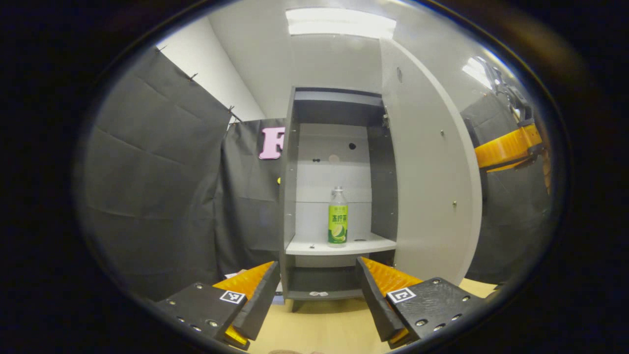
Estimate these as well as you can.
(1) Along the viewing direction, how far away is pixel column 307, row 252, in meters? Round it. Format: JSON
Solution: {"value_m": 0.41}
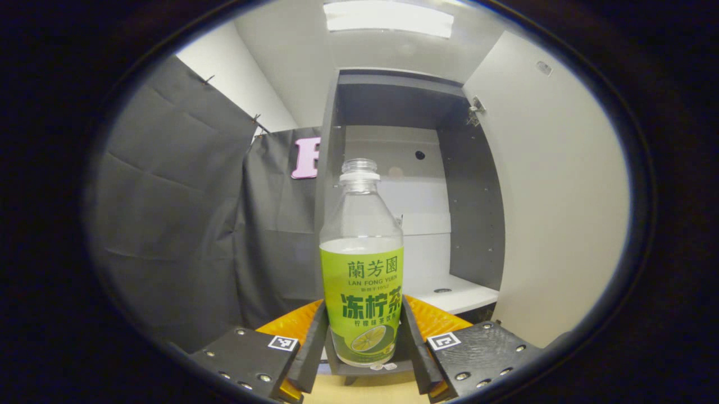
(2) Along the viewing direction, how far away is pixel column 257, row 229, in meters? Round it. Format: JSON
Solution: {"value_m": 0.83}
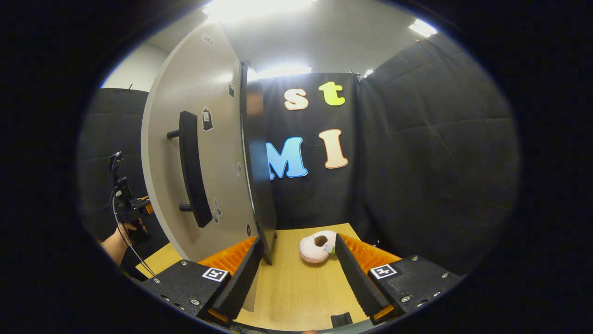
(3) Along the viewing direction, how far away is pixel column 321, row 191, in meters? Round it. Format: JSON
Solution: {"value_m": 0.97}
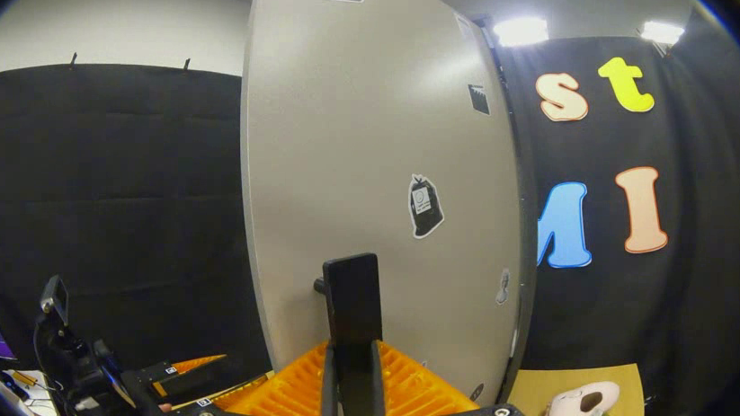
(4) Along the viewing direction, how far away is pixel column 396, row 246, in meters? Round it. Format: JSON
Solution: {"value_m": 0.20}
